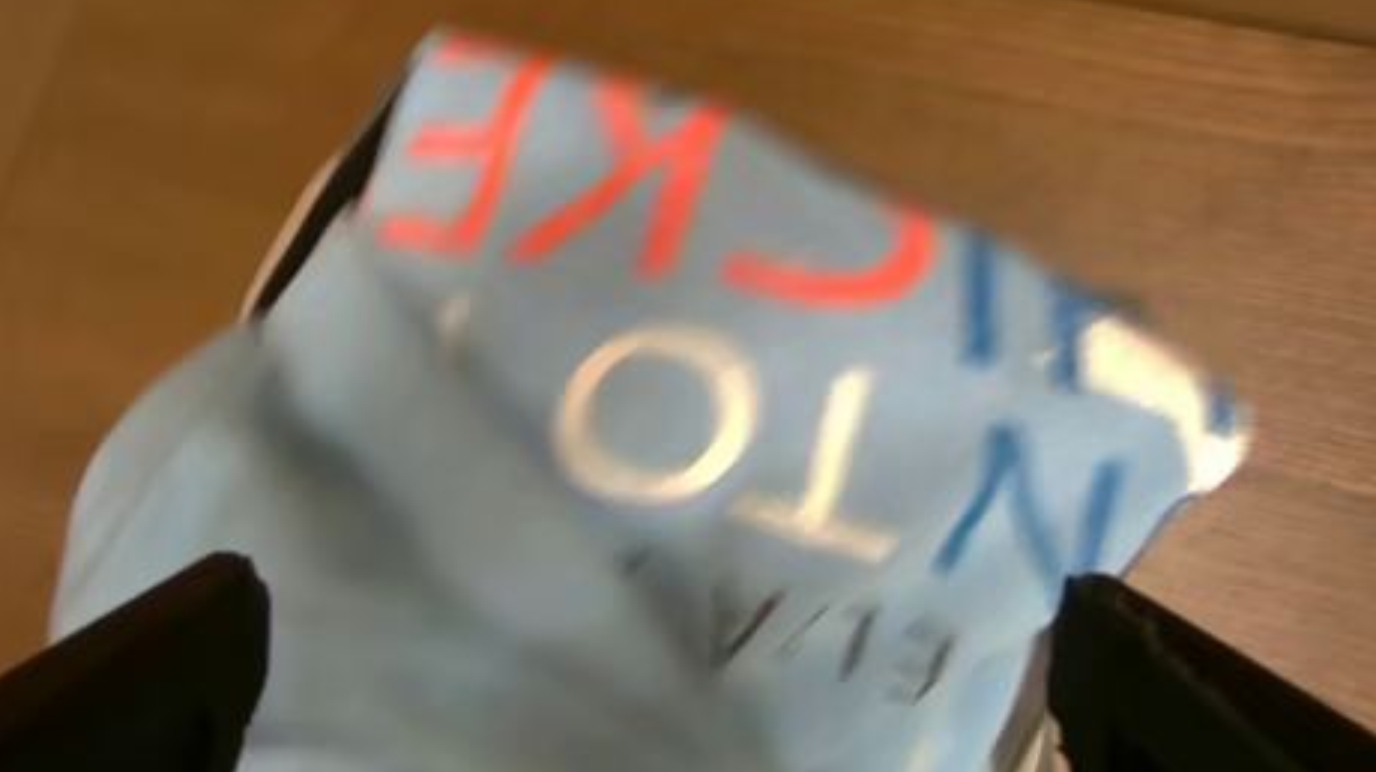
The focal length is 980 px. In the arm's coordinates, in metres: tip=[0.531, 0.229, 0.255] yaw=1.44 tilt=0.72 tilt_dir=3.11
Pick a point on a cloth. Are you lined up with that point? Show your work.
Cloth: pixel (665, 444)
Where the gripper would land if lowered vertically: (703, 565)
Error right in the image ~ -0.008 m
Error up in the image ~ 0.025 m
Image right, in the arm's axes = (cos(yaw), sin(yaw)) = (cos(1.44), sin(1.44)) = (0.130, 0.991)
Image up, in the arm's axes = (-sin(yaw), cos(yaw)) = (-0.991, 0.130)
Move = error right * image right + error up * image up = -0.008 * (0.130, 0.991) + 0.025 * (-0.991, 0.130) = (-0.026, -0.005) m
Target = tip + move = (0.531, 0.229) + (-0.026, -0.005) = (0.505, 0.224) m
Length of the move = sqrt((-0.026)**2 + (-0.005)**2) = 0.026 m
Lined up (within 0.02 m)? 0.026 >= 0.02, so no
